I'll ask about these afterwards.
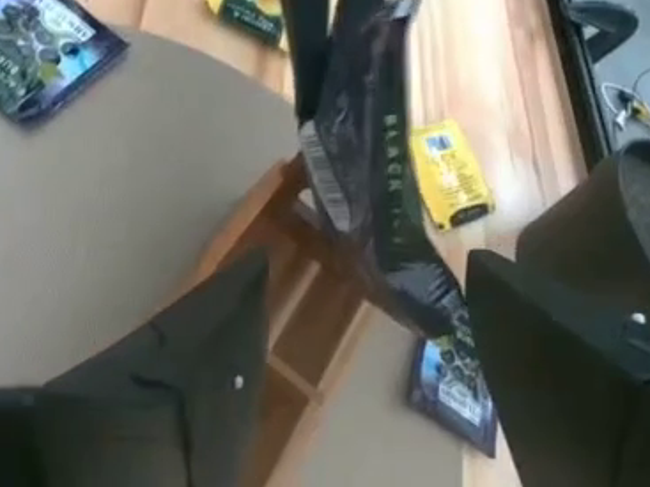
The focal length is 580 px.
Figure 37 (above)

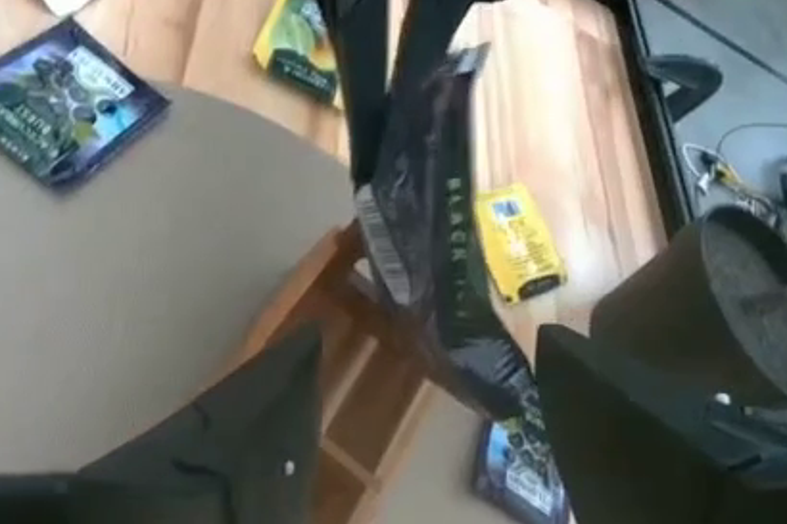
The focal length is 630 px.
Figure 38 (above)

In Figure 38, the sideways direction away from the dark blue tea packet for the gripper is right.
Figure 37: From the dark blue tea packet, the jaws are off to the right as seen in the photo.
